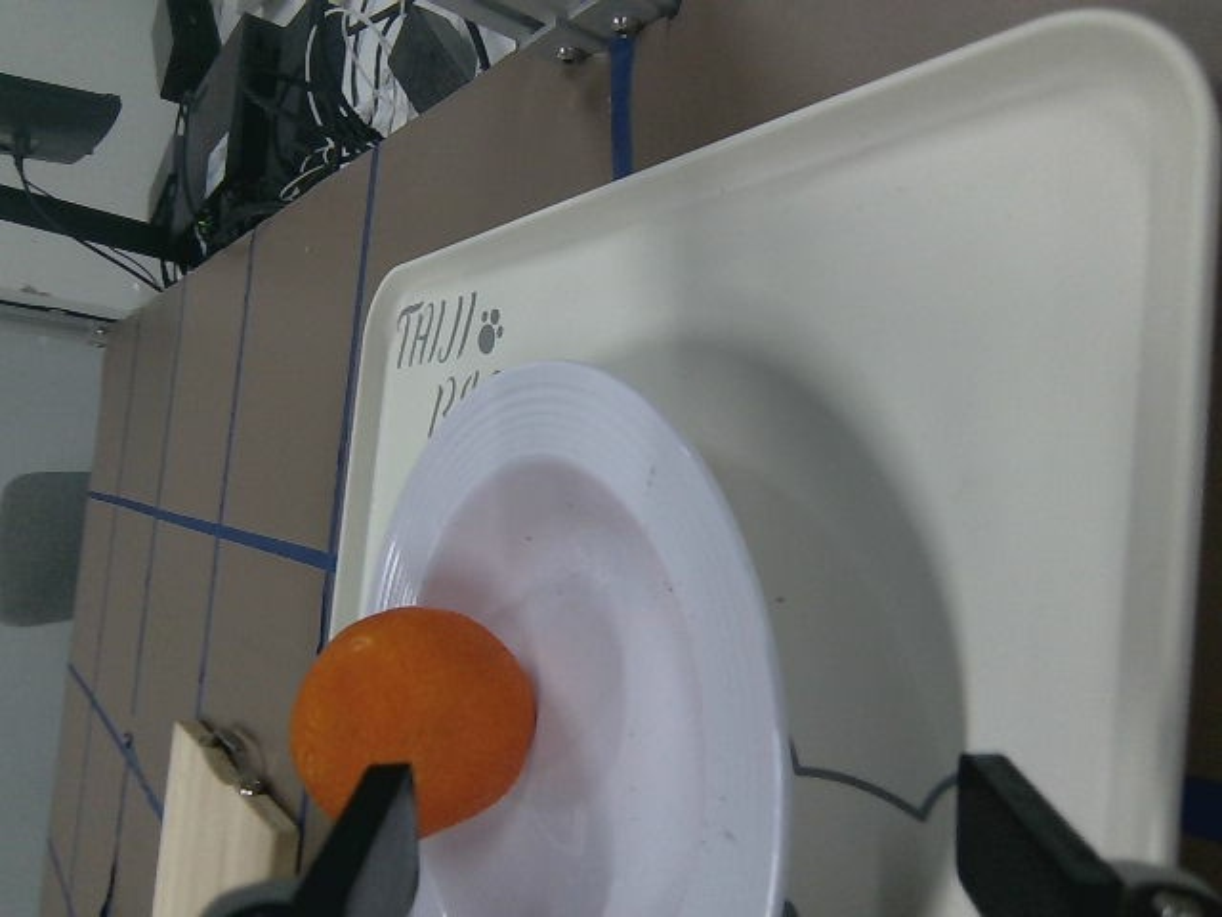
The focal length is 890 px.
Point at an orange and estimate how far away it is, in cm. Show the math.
Position in the image: (417, 686)
Endpoints: (297, 696), (530, 742)
Size in pixels = sqrt((530 - 297)^2 + (742 - 696)^2) = 237 px
True size ≈ 7.5 cm
Distance from the camera = focal length * true size / size in pixels = 890 * 7.5 / 237 = 28.2 cm
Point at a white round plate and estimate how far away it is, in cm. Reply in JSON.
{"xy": [562, 520], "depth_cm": 29.6}
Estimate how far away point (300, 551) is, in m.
0.536
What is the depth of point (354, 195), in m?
0.531
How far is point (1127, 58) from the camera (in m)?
0.178
